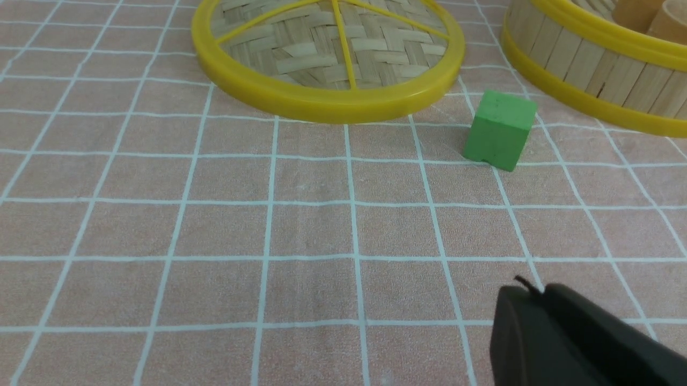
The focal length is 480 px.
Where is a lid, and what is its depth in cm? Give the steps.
Pixel: (328, 47)
Endpoints: (199, 61), (461, 61)
Apparent size = 461 - 199 = 262 px
Physical size ~ 19.9 cm
Distance from the camera = focal length * physical size / apparent size = 480 * 19.9 / 262 = 36.5 cm
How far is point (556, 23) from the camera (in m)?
0.362
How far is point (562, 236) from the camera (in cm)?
28.5
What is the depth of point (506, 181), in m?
0.314
